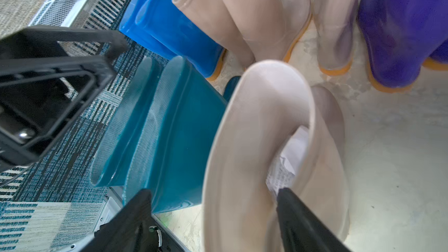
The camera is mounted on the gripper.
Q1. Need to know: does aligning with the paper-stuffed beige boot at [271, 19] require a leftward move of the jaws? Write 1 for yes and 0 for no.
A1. 0

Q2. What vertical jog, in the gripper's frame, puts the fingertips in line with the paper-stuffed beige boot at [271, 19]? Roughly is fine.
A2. Up: 7 centimeters.

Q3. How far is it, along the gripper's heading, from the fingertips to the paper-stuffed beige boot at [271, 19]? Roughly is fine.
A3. ~30 centimeters.

